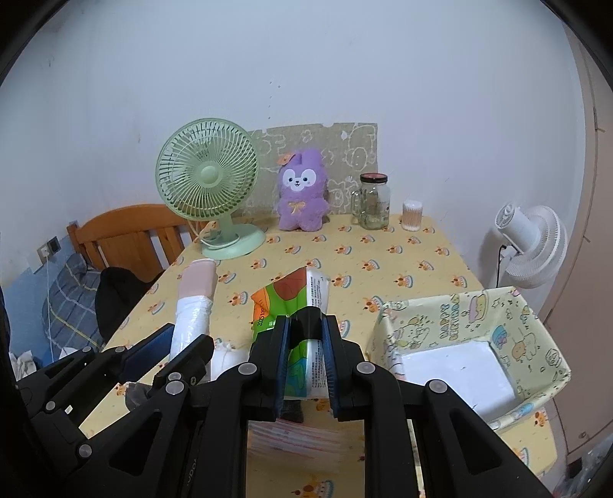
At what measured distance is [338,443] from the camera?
0.194 meters

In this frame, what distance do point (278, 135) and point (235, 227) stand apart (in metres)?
0.294

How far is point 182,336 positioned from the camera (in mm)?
136

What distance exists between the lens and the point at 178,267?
20.99 inches

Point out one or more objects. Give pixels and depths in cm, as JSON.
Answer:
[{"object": "open box", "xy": [471, 318], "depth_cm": 23.5}, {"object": "green tissue pack", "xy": [295, 306], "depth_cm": 12.8}, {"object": "striped pack", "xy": [306, 437], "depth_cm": 20.1}]

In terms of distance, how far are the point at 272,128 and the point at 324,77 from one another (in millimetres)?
215

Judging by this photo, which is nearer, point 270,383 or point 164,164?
point 270,383

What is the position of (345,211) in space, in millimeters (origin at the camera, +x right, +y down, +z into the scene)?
(126, -162, 714)

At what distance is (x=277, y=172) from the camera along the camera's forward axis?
66.8 centimetres

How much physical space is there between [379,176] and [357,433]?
54.3 cm

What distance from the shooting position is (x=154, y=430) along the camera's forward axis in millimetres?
49

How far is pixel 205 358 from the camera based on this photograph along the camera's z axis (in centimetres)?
12.8

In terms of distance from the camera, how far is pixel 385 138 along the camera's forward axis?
1.906ft

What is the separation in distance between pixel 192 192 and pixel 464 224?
823 mm

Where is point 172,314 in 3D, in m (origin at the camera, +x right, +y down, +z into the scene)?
(-0.248, 0.095, 0.387)

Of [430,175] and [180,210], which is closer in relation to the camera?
[180,210]

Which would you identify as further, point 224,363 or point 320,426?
point 224,363

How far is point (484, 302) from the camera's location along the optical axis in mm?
224
